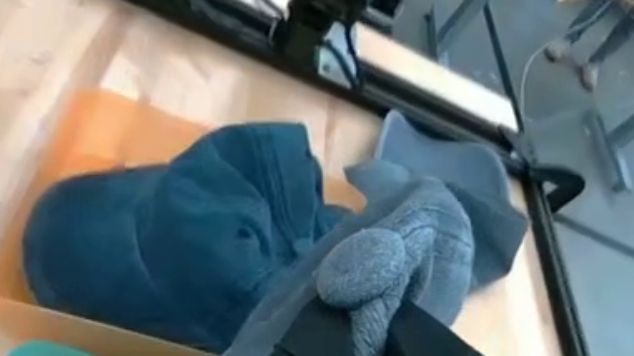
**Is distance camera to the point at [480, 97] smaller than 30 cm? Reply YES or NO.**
NO

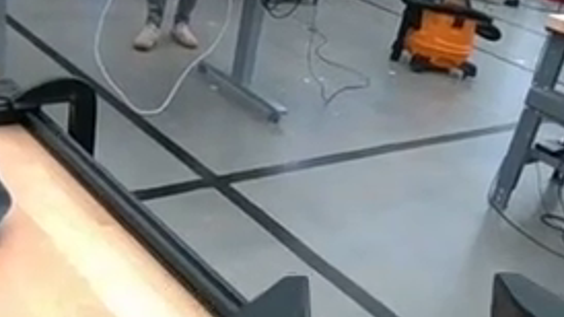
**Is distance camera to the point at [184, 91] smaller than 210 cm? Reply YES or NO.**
NO

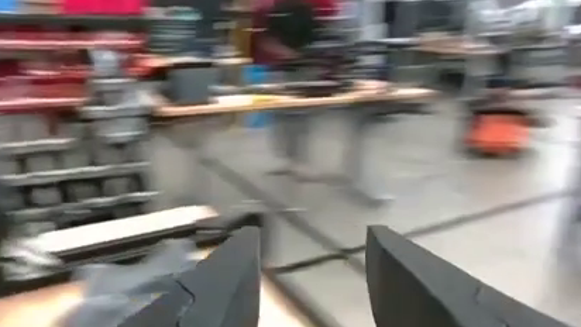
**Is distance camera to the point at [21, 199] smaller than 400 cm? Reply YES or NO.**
YES

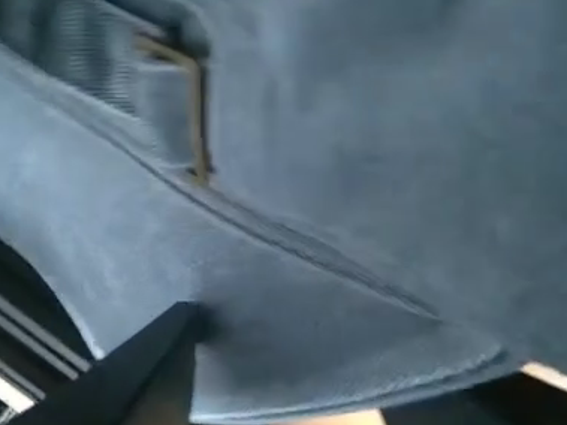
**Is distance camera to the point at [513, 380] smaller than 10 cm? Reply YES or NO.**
YES

